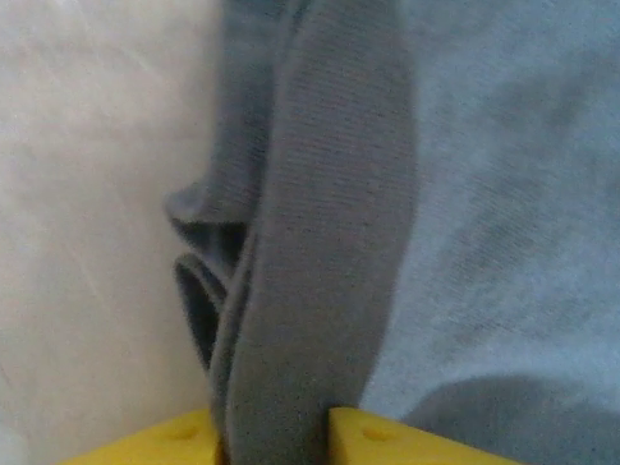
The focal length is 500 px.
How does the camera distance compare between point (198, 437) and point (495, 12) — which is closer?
point (198, 437)

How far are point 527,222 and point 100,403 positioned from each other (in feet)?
0.311

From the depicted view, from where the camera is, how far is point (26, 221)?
0.077 metres

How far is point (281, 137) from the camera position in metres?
0.086

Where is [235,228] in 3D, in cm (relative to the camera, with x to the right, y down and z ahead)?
(-1.3, -0.1, 8.8)

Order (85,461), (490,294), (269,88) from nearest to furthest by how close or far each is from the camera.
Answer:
(85,461), (269,88), (490,294)

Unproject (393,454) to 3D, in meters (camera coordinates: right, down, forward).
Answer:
(0.012, 0.032, 0.072)

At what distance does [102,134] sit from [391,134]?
5.2 centimetres

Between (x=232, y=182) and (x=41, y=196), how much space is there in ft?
0.101

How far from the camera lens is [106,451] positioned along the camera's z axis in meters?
0.070

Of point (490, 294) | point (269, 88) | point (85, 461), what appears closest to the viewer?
point (85, 461)

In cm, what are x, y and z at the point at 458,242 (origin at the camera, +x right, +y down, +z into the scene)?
(3.1, 0.2, 10.7)

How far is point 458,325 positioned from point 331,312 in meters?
0.034

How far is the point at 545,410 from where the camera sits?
124 millimetres

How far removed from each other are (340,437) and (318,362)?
15mm

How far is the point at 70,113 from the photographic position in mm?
78

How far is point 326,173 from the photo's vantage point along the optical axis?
0.291 feet

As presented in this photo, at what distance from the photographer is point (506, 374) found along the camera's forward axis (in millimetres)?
117

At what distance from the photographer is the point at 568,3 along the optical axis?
0.372 feet

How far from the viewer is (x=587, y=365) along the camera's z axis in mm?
126

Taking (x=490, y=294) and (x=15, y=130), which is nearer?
(x=15, y=130)

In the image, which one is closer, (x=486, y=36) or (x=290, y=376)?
(x=290, y=376)
